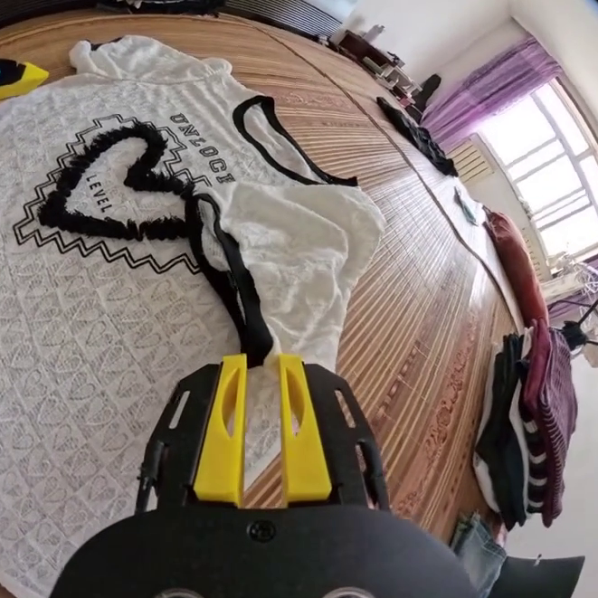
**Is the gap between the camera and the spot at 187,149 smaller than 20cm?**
no

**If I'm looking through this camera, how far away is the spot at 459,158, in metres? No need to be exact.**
3.65m

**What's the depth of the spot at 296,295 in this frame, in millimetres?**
302mm

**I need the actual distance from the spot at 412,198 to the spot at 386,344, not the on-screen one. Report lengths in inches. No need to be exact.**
20in

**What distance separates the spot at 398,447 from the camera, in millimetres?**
316mm

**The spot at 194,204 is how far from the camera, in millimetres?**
273mm

